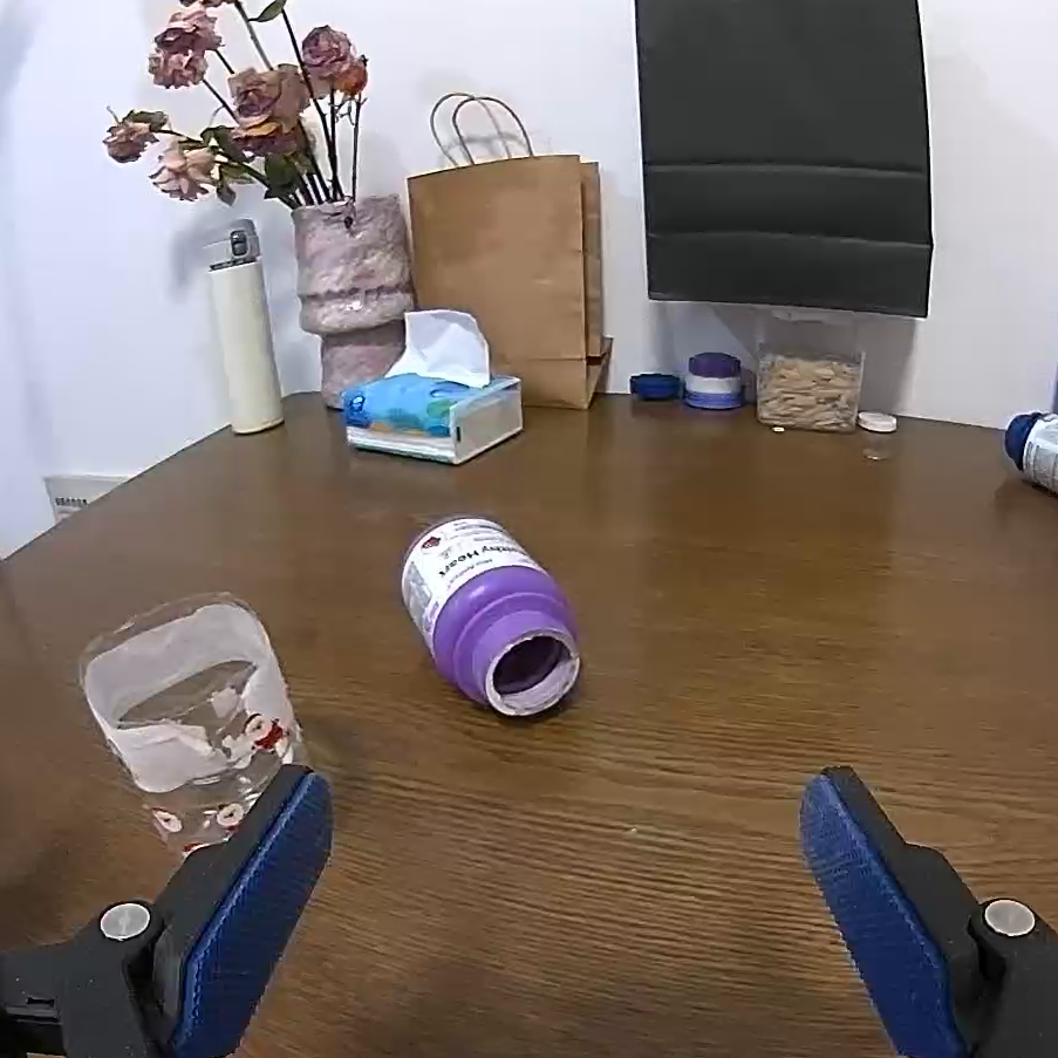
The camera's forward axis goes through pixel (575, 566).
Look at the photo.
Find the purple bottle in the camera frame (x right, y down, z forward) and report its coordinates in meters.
[-0.030, 0.015, 0.283]
